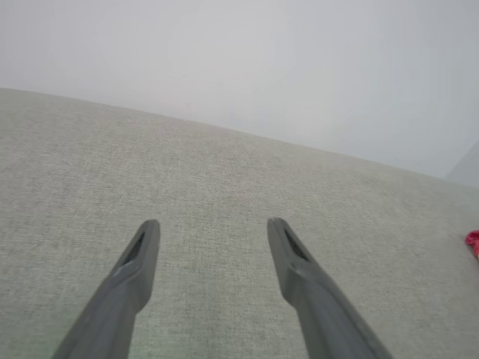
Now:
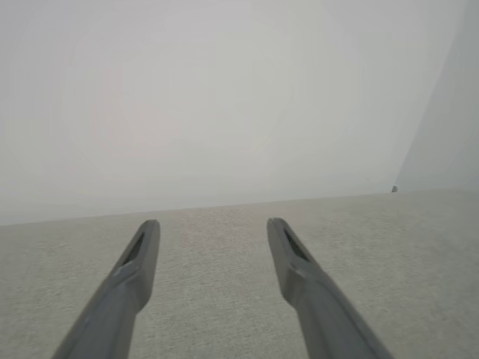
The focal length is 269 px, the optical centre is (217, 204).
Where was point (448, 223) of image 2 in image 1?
out of view
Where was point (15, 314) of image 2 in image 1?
[89, 157]
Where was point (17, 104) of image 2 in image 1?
out of view
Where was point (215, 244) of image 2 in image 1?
[272, 159]
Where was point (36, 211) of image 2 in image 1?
[97, 98]
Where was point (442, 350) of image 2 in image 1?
[469, 296]
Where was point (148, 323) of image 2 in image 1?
[208, 195]
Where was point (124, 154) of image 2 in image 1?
[193, 62]
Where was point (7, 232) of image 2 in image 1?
[79, 99]
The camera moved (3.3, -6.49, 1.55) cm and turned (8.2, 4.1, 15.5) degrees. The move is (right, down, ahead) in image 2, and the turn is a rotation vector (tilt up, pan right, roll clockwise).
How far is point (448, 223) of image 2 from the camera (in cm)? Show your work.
In image 1: out of view, so can't triangulate
Depth ~ 37.9 cm
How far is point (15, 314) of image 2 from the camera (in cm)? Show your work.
In image 1: (89, 157)
Lens distortion: too large to triangulate
Depth ~ 21.0 cm
